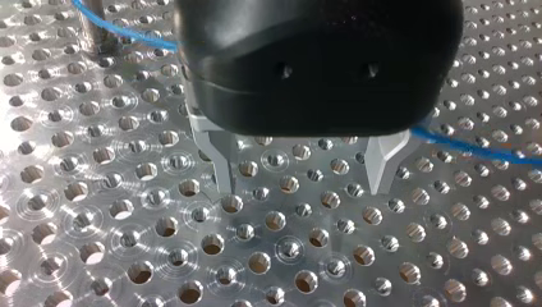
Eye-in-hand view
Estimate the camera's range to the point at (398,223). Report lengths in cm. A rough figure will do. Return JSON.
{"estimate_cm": 18}
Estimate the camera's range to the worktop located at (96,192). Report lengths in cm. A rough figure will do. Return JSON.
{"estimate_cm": 16}
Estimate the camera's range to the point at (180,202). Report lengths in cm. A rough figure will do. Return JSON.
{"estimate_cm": 17}
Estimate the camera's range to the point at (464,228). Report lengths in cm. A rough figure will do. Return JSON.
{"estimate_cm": 18}
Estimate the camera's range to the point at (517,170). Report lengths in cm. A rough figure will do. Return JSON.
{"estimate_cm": 21}
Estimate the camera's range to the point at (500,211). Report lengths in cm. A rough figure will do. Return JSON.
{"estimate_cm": 19}
